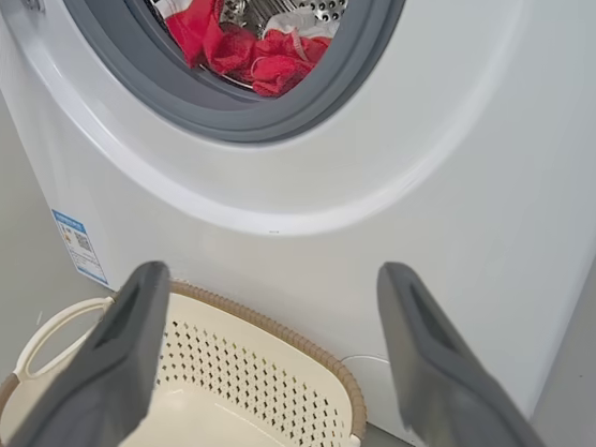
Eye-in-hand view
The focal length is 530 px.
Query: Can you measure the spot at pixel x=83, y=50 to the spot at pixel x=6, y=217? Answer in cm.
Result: 53.6
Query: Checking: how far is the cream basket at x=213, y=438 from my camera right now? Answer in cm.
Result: 51.8
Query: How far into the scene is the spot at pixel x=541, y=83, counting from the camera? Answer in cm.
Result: 25.8
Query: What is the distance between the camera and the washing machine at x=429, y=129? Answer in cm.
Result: 31.4
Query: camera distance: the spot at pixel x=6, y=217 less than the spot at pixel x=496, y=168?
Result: No
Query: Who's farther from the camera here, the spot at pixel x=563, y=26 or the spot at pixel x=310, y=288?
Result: spot at pixel x=310, y=288
